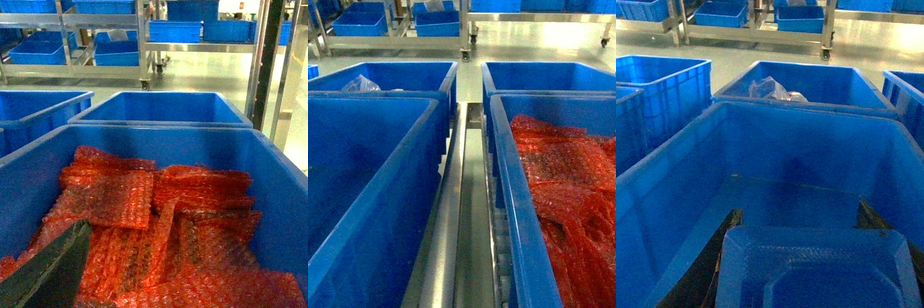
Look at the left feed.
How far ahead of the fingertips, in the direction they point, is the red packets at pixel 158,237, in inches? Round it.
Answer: 6 in
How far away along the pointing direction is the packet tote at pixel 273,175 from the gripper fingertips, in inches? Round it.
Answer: 9 in
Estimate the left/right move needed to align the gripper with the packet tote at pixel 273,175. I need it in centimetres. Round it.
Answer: right 11 cm
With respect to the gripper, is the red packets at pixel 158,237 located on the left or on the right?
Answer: left
